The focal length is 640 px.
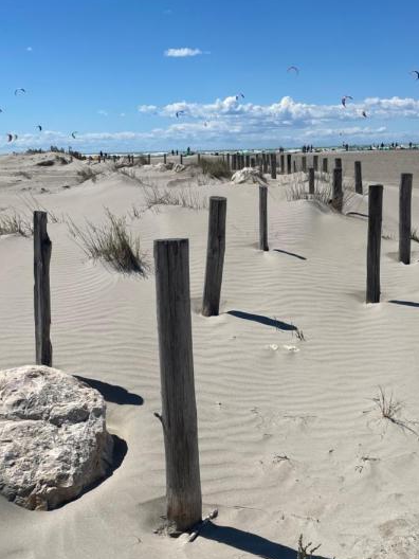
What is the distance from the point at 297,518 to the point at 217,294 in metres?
4.14

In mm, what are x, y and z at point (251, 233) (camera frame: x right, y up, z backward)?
(782, 845, -11949)

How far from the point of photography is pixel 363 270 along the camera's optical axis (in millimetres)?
10001

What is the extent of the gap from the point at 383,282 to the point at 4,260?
582 centimetres

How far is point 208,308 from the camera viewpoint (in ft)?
25.6

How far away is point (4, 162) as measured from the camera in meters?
43.1

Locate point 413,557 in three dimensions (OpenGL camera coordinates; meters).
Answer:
(1.14, -1.55, -3.41)

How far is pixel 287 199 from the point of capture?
15685mm

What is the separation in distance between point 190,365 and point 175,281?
50cm

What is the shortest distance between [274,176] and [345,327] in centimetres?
1903

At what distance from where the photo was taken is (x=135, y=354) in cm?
649

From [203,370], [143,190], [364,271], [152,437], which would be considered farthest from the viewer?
[143,190]

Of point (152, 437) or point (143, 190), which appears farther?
point (143, 190)

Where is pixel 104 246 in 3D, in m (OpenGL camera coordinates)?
(-1.62, 0.51, -10.06)

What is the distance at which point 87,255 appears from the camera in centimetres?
1032

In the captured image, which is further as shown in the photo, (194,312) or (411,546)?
(194,312)

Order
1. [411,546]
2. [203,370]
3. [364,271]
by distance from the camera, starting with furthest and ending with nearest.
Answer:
[364,271] > [203,370] > [411,546]

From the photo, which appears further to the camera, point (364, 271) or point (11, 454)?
point (364, 271)

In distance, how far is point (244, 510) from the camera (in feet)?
13.2

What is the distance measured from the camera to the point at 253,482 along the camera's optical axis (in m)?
4.37

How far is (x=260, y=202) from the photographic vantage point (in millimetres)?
10324

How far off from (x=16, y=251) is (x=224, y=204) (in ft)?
14.5

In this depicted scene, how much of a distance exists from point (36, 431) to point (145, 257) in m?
6.07
